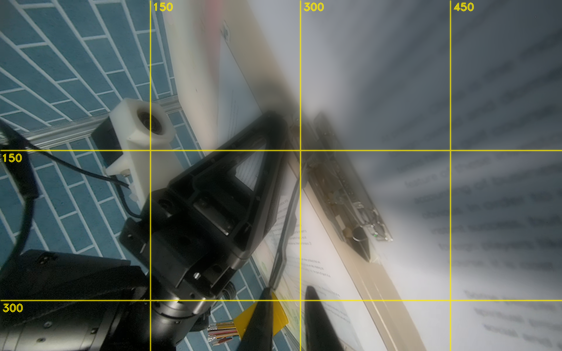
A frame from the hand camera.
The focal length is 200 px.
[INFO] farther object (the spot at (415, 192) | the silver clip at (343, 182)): the silver clip at (343, 182)
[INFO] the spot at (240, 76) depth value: 17 centimeters
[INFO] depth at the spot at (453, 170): 7 centimeters
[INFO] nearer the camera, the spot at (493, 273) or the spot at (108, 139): the spot at (493, 273)
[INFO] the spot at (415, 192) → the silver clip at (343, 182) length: 4 centimeters
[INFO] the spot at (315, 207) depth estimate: 15 centimeters
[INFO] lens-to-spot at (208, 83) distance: 26 centimeters
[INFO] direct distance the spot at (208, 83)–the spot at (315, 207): 22 centimeters
